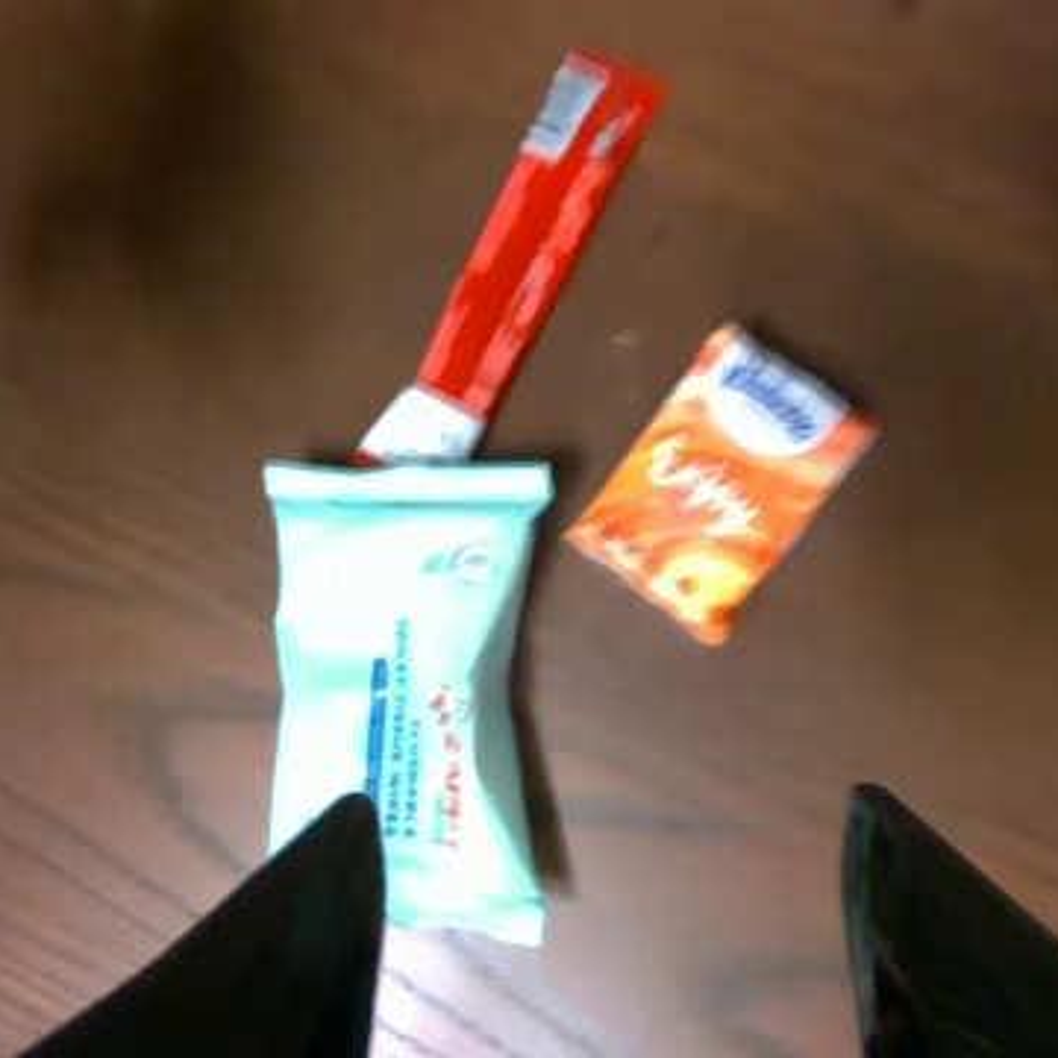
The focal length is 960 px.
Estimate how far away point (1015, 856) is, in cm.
26.3
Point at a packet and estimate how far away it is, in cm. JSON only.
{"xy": [753, 442], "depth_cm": 25.3}
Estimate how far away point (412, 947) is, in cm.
27.8
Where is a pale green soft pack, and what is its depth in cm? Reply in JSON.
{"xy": [407, 539], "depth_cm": 26.3}
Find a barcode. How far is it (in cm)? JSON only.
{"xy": [577, 89], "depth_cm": 29.7}
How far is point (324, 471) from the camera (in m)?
0.28
